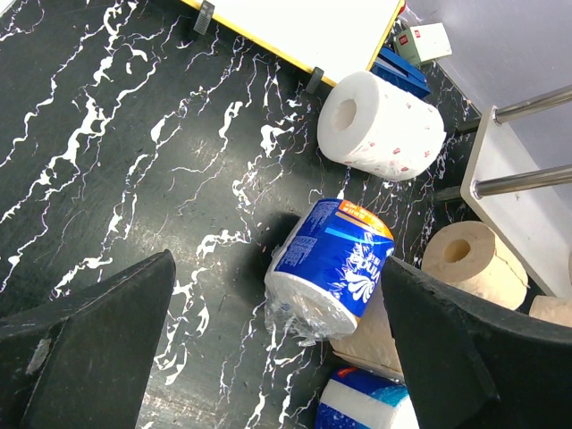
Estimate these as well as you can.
Seen from the camera, does reaching the tan roll at pixel x=466, y=256 from its left put the hand between the white roll at pixel x=378, y=130 and the tan roll at pixel x=466, y=256? yes
Suppose the tan roll at pixel x=466, y=256 gets towed away from the white roll at pixel x=378, y=130. Which side of the tan roll at pixel x=466, y=256 is at the front, right or left? right
Treating the image as a 2D array with row 0 at the bottom, is the tan roll at pixel x=466, y=256 in a higher-numbered row than the white roll at pixel x=378, y=130? no
